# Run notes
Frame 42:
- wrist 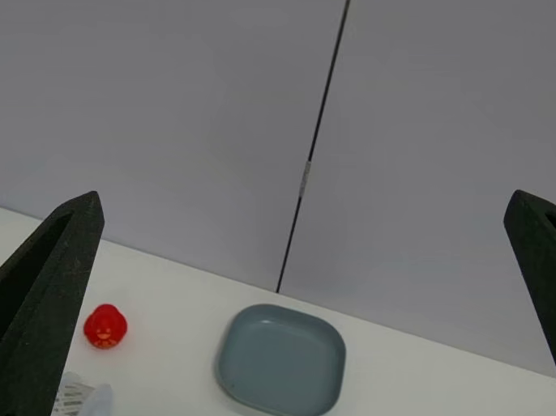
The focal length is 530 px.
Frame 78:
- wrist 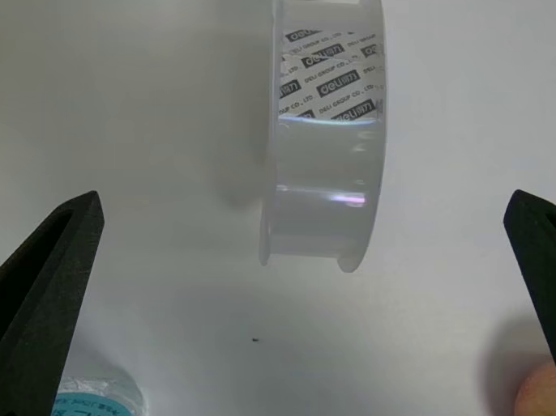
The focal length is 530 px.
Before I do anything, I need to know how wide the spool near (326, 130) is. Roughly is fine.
0.03 m
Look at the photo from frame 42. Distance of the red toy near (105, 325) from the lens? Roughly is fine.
0.57 m
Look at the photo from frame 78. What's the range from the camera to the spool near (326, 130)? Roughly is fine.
0.16 m
